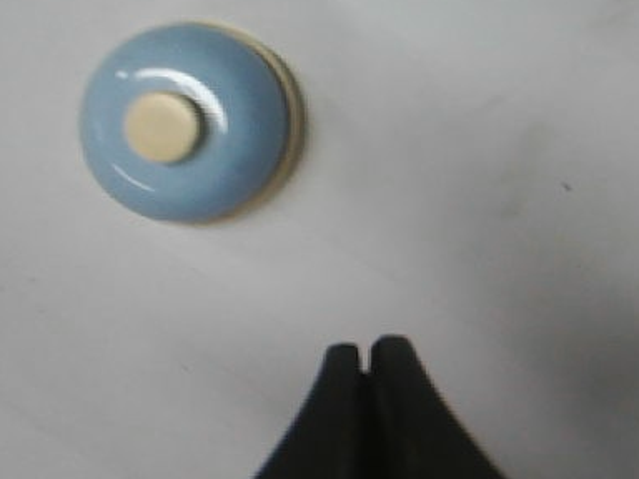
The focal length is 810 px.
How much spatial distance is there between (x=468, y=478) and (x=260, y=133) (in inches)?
5.69

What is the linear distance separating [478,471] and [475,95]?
0.512ft

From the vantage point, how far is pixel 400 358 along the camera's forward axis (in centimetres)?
10.7

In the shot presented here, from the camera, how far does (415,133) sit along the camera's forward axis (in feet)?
0.74

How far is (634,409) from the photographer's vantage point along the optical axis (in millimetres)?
229

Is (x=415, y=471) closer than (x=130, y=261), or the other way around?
(x=415, y=471)

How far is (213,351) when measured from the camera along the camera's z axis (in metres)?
0.24

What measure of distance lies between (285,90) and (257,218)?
37 millimetres

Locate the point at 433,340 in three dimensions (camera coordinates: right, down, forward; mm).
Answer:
(32, 28, 231)

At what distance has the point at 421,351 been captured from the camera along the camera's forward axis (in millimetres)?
232

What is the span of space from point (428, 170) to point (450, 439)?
0.476ft

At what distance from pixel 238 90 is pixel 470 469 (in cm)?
14.2

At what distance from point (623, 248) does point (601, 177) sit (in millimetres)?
21

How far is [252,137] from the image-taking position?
0.690ft

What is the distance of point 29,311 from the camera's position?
0.792ft

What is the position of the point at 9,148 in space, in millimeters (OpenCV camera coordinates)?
(-87, -26, 237)

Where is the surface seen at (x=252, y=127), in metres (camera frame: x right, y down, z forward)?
(-0.017, -0.029, 0.209)

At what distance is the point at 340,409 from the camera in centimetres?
9.4

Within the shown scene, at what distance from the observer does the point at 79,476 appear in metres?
0.24

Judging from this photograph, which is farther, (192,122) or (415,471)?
(192,122)

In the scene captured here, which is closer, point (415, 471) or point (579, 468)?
point (415, 471)
